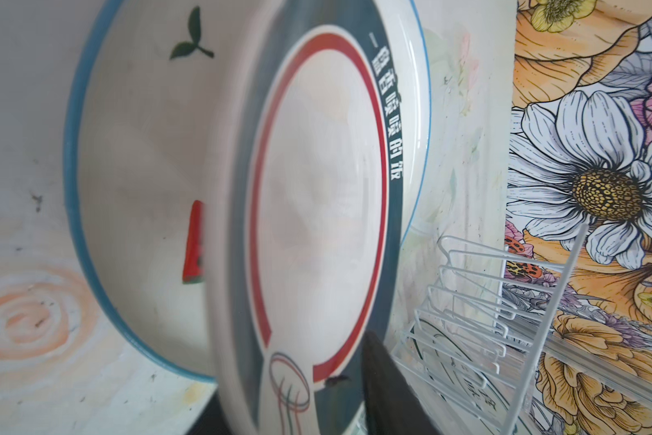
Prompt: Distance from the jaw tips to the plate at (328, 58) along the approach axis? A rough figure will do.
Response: 6 centimetres forward.

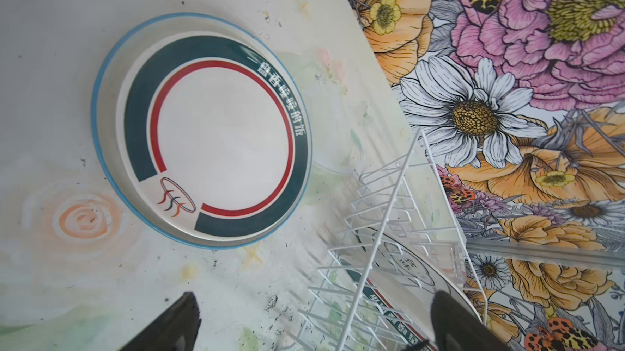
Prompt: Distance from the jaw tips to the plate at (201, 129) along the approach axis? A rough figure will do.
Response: 16 centimetres forward.

